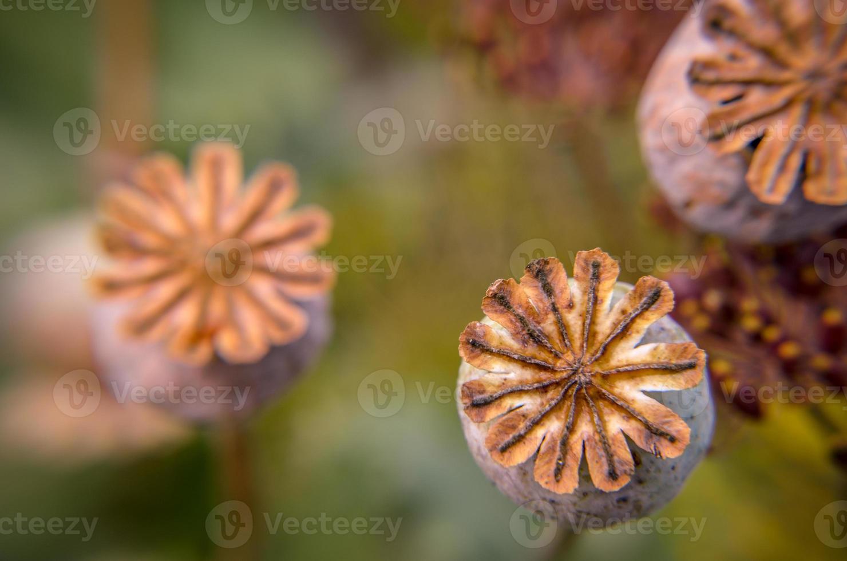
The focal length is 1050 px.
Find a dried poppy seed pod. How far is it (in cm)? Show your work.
Location: (210, 284)
Edge pixels: (202, 419), (218, 144)
Size in the image = sqrt((218 - 202)**2 + (419 - 144)**2) = 275 px
Real size ~ 3.9 cm
Distance = focal length * real size / size in the image = 1050 * 3.9 / 275 = 14.9 cm
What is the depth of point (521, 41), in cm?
18.5
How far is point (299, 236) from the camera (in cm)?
14.8
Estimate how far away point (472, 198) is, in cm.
21.8
